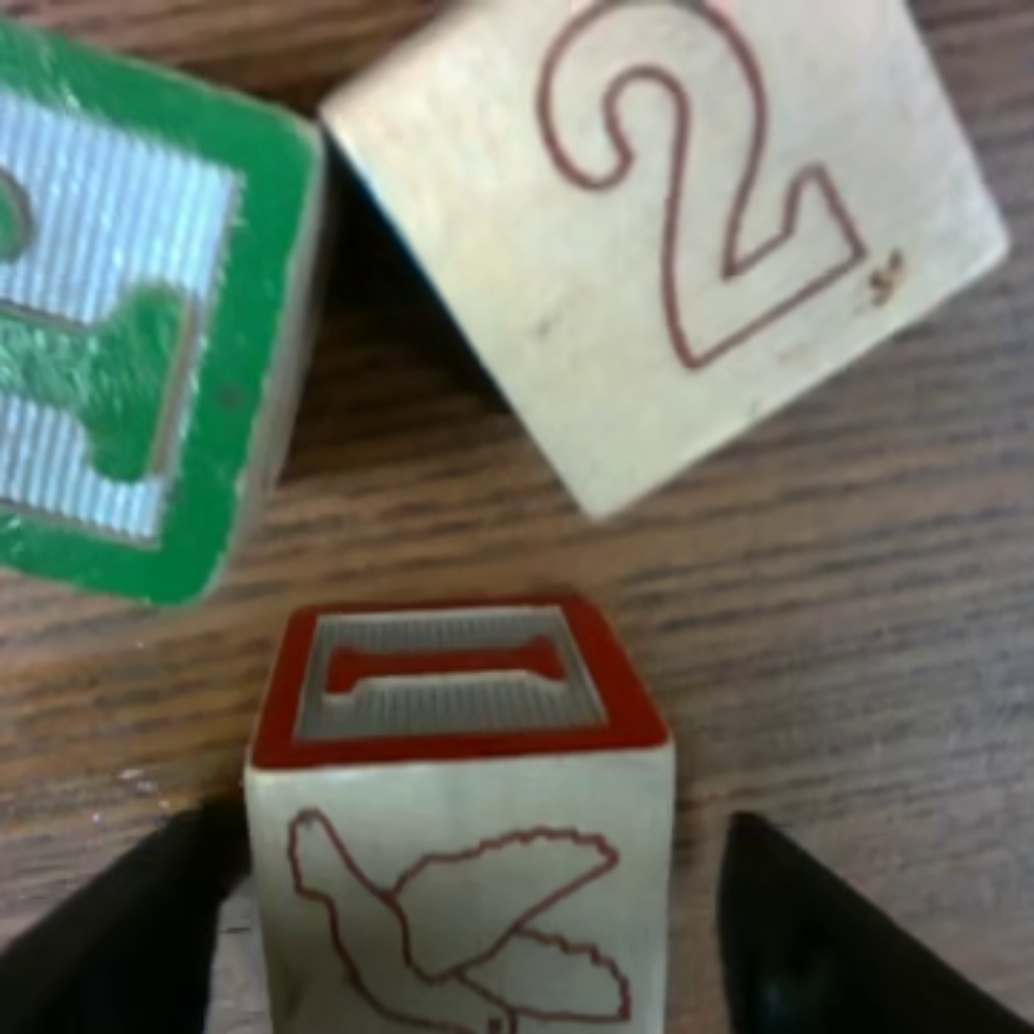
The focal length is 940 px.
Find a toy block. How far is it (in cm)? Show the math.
Location: (509, 860)
Endpoints: (248, 812), (673, 812)
Size in the image = 673 − 248 = 425 px
Physical size ≈ 3.2 cm
Distance from the camera = focal length × physical size / size in the image = 940 × 3.2 / 425 = 7.1 cm
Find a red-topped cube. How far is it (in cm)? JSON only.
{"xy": [458, 690], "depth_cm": 7.7}
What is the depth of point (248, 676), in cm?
9.1
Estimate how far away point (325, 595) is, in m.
0.090
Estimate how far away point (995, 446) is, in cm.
9.0
